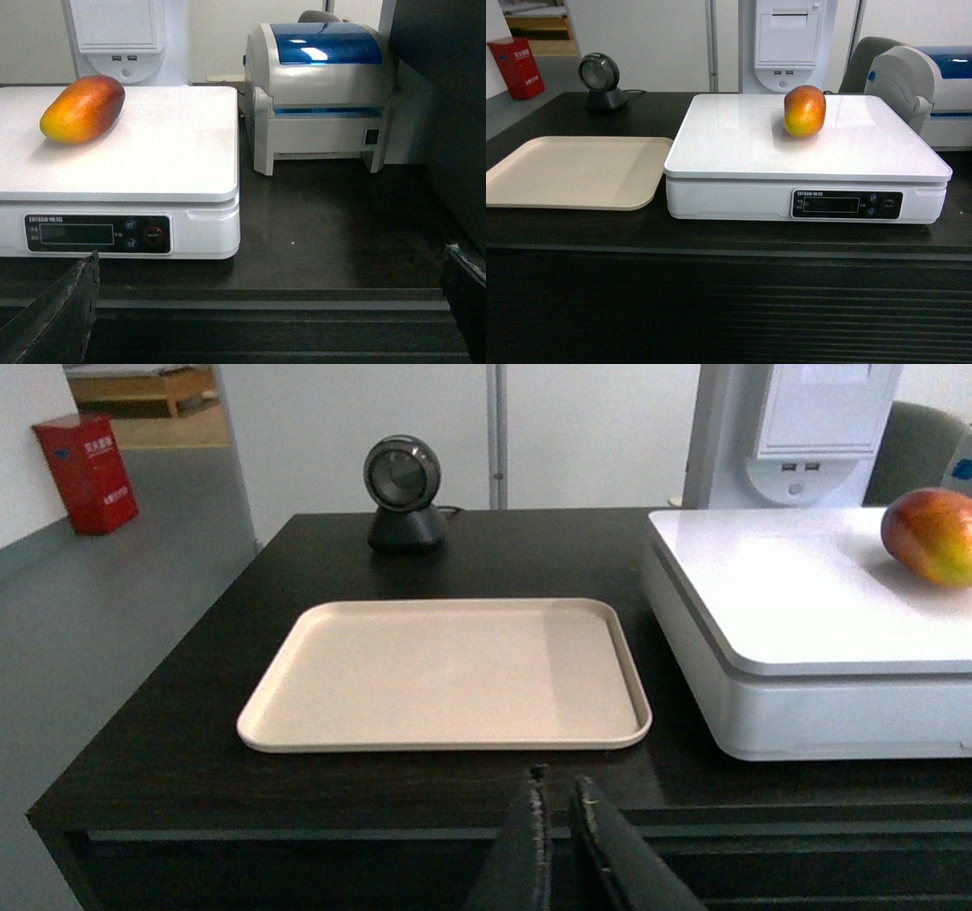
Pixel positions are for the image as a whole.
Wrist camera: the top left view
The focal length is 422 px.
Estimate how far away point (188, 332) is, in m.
0.406
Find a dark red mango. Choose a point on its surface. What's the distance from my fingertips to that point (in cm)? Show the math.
Where the fingertips would meet: pixel (266, 267), depth ≈ 10.1 cm
Dark red mango: pixel (83, 109), depth ≈ 42.0 cm
Ahead = object depth - fingertip depth = 42.0 - 10.1 = 31.9 cm
Right of the fingertips ≈ -15.5 cm
Down from the fingertips ≈ -8.6 cm
Total distance = sqrt(ahead^2 + right^2 + down^2) = sqrt(31.9^2 + (-15.5)^2 + (-8.6)^2) = 36.5 cm
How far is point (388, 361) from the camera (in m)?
0.421
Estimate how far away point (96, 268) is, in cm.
10.4
